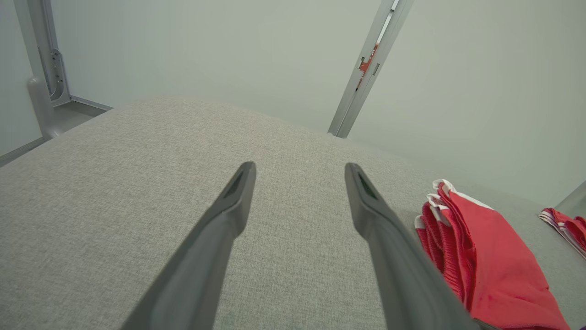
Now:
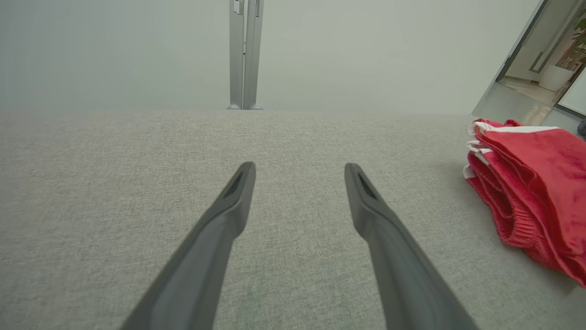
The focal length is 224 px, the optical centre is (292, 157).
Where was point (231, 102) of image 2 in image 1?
[328, 131]
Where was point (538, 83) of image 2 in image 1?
out of view
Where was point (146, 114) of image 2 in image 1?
[295, 126]
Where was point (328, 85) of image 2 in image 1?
[413, 140]
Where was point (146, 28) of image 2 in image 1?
[292, 64]
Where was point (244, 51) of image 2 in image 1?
[354, 96]
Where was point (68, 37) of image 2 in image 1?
[241, 57]
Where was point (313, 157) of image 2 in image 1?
[403, 188]
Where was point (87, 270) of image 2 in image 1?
[289, 197]
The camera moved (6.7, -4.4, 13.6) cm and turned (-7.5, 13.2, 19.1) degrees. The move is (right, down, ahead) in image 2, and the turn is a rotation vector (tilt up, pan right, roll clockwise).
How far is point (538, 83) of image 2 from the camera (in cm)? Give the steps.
In image 1: out of view, so can't triangulate
Depth by eye ≈ 311.4 cm
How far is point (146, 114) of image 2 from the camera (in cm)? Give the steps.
In image 1: (295, 126)
Lens distortion: small
With the camera's turn undone = (295, 126) rotated by (7.5, -13.2, -19.1) degrees = (227, 104)
Disparity in x = 227 − 146 = 81 px
Pixels from centre = 227 − 292 = -65 px
Depth = (focal length × move right − pixels from centre × move ahead) / disparity = (224 × 6.7 − (-65) × 13.6) / 81 = (1500.8 − (-884)) / 81 = 2384.8 / 81 = 29.4 cm
